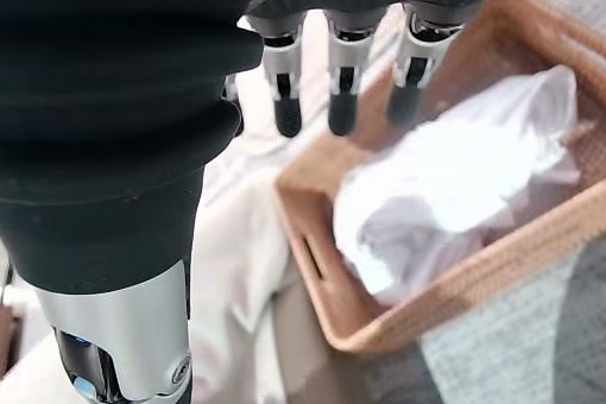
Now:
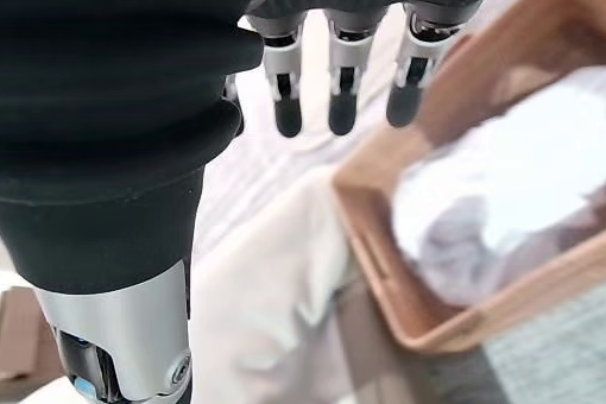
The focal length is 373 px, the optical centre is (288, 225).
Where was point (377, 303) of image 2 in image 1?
[312, 304]
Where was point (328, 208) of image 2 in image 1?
[269, 208]
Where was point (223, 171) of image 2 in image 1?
hidden
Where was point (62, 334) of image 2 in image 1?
on the gripper
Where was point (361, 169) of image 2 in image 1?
[305, 172]
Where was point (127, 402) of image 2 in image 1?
on the gripper
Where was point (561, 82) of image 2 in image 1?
[488, 91]
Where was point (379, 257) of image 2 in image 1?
[318, 257]
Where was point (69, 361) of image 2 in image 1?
on the gripper
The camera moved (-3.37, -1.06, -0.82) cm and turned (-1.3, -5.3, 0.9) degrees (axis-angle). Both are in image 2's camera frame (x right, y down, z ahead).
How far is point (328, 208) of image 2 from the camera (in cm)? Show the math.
In image 1: (269, 208)
Lens distortion: small
Corrected for the turn = (269, 208) rotated by (1.3, 5.3, -0.9) degrees = (303, 200)
Parallax in x = 303 - 328 = -25 px
Pixels from centre = 303 - 288 = 15 px
Depth = (focal length · move right - pixels from centre · move ahead) / parallax = (373 · (-3.37) - 15 · (-0.82)) / (-25) = (-1257.01 - (-12.3)) / (-25) = -1244.71 / (-25) = 49.8 cm
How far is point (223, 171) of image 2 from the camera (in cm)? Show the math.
In image 1: hidden, so can't triangulate
Estimated depth ≈ 124.6 cm
